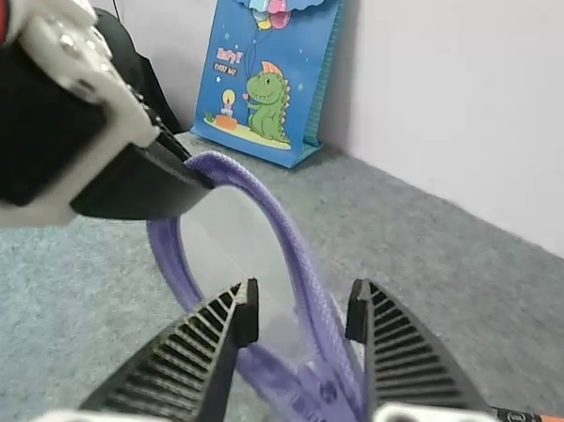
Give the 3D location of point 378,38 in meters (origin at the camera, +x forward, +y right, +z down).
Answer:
(0.534, 0.120, -0.217)

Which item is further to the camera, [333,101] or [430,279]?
[333,101]

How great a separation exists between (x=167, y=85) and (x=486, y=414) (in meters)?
0.98

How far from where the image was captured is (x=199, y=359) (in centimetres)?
9.9

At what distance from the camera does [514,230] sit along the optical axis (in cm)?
47.9

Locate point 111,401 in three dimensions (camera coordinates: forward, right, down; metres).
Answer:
(0.085, -0.034, 0.038)

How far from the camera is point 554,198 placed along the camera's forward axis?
0.45 meters

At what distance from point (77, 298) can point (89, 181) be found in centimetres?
28.1

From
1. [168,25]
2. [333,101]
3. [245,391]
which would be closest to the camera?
[245,391]

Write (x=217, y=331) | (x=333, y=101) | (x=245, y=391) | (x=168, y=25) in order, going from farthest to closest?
(x=168, y=25) → (x=333, y=101) → (x=245, y=391) → (x=217, y=331)

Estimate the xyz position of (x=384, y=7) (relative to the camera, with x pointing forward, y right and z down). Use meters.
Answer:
(0.514, 0.123, -0.245)

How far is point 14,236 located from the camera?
0.45m

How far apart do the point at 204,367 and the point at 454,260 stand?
0.37 meters

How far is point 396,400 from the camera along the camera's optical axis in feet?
0.27

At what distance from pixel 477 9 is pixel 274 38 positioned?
9.93 inches

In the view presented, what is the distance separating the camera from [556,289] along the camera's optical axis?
0.38m

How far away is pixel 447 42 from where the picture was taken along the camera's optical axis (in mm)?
473

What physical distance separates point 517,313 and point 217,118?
45.7 cm

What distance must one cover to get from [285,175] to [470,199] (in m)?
0.23

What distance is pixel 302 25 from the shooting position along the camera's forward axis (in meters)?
0.55

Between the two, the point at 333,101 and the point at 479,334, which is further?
the point at 333,101

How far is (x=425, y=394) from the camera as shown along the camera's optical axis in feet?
0.27

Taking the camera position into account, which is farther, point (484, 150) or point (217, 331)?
point (484, 150)
